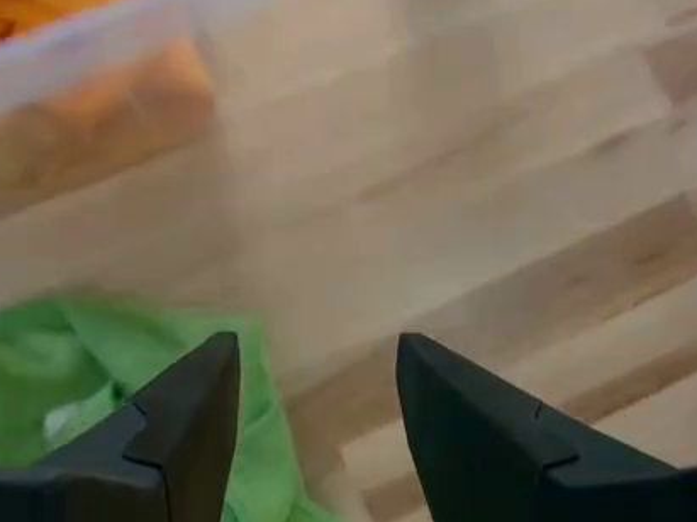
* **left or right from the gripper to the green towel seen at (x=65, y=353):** left
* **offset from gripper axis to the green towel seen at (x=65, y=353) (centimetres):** 11 left / 7 down
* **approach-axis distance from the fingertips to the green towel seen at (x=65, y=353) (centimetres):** 13
